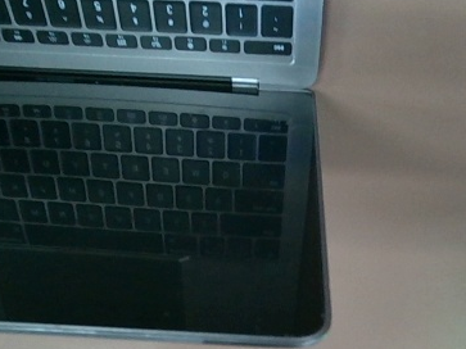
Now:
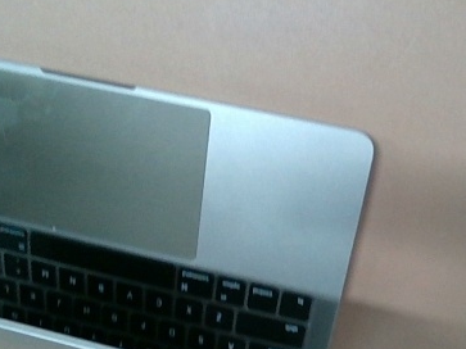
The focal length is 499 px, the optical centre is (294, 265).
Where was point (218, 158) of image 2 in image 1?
out of view
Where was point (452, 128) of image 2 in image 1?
out of view
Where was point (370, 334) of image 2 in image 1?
out of view
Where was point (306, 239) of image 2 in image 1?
out of view
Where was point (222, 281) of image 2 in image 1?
out of view
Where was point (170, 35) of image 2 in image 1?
out of view
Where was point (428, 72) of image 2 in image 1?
out of view
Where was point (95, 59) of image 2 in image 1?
out of view
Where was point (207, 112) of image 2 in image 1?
out of view
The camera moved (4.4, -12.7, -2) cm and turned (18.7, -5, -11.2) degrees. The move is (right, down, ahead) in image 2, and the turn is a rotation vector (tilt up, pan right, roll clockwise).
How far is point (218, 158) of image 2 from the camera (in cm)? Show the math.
Match in image 1: out of view, so can't triangulate
Depth ≈ 26.0 cm
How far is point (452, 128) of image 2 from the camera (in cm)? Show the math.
Match in image 1: out of view, so can't triangulate
Depth ≈ 24.1 cm
